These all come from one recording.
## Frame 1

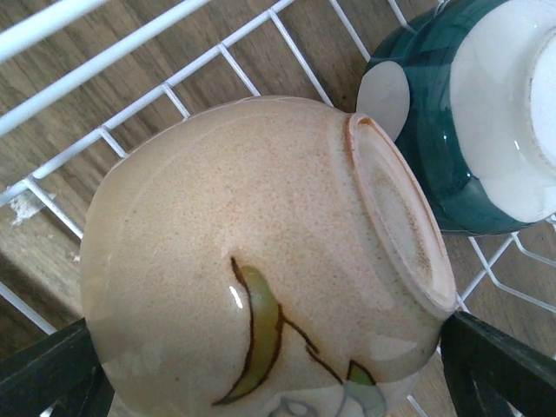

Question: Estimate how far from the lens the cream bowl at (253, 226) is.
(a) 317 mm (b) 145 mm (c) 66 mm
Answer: c

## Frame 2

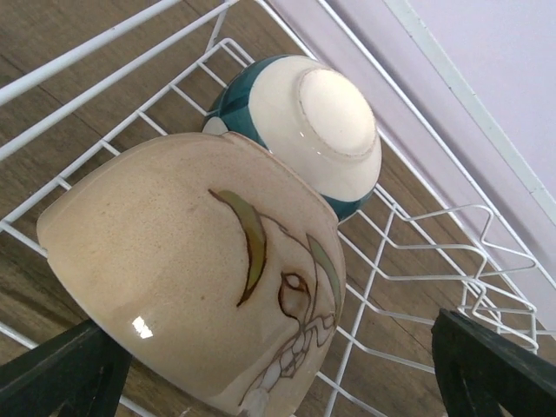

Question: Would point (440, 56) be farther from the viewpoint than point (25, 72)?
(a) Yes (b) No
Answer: a

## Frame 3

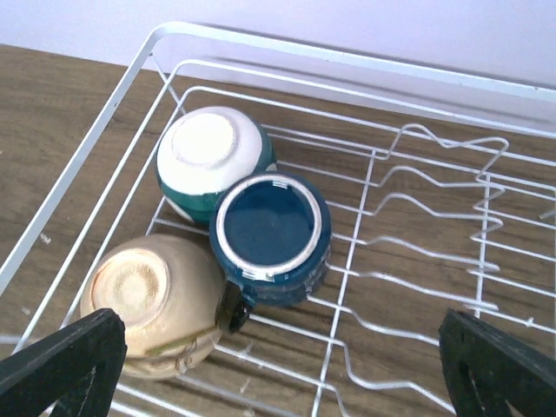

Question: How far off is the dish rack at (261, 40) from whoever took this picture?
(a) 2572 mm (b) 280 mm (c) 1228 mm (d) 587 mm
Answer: b

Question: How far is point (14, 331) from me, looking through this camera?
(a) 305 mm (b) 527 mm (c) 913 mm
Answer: a

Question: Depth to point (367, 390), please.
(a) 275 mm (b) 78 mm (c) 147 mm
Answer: a

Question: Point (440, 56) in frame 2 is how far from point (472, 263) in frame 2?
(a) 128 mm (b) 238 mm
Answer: b

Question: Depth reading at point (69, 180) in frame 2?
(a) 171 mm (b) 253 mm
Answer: a

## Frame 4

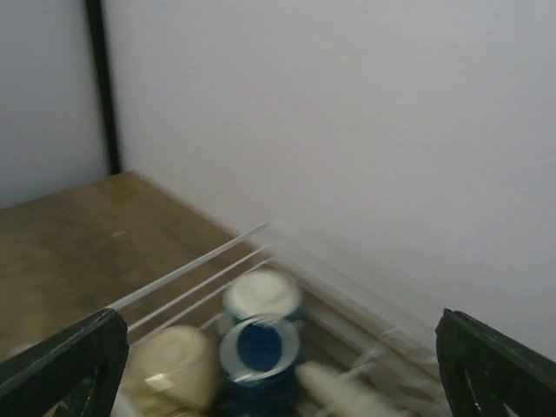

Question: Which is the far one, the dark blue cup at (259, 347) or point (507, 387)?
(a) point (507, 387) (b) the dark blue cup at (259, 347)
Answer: b

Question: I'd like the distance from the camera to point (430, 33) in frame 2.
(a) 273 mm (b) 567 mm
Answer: a

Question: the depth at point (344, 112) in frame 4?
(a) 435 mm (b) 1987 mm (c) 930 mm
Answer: a

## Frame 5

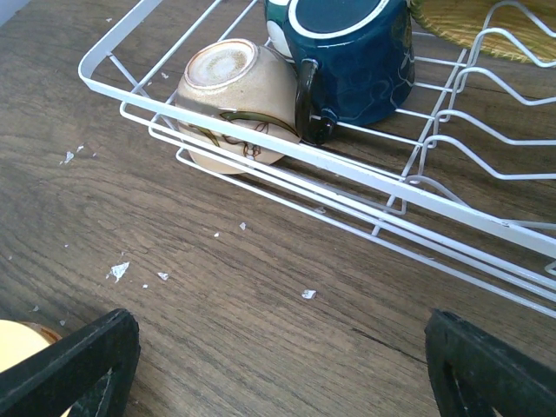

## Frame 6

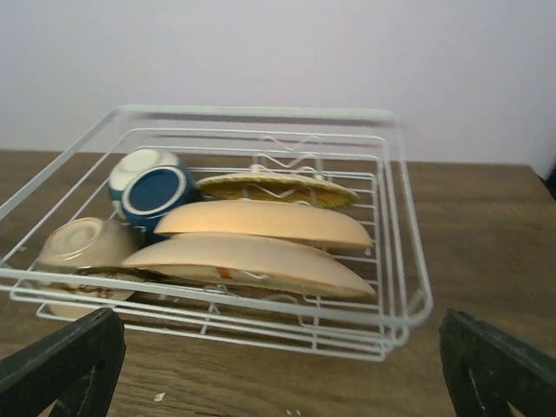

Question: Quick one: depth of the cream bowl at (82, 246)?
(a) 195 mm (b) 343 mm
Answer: b

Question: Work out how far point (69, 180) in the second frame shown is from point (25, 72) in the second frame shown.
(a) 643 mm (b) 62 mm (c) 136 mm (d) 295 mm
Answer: b

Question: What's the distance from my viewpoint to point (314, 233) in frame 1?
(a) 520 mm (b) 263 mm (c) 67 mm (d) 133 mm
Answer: c

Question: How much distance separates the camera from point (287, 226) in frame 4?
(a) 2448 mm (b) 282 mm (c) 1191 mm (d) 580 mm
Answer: d

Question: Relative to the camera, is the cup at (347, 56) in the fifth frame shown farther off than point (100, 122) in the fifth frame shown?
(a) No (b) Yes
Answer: a

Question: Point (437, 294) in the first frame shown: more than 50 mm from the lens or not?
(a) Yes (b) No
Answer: a

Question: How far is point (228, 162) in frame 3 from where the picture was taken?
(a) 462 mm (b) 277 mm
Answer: b

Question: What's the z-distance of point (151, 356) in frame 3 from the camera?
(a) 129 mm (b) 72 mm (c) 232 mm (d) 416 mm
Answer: c

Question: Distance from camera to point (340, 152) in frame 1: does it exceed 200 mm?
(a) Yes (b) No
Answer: b

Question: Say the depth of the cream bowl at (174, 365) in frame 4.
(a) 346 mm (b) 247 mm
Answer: a

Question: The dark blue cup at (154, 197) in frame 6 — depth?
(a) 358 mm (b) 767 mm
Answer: a

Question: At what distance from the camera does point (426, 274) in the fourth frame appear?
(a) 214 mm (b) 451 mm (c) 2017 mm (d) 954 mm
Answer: b

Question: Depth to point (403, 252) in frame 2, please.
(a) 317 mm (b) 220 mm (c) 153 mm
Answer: a

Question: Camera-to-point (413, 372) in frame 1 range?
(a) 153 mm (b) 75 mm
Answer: b

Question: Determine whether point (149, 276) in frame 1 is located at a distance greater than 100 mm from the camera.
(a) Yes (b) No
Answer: b

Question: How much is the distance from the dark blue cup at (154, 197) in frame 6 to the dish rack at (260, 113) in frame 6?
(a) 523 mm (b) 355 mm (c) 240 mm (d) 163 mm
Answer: c

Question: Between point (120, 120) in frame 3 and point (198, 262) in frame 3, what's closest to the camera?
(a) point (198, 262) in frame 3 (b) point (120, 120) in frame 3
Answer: a

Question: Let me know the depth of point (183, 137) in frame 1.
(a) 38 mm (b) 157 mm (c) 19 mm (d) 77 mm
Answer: d

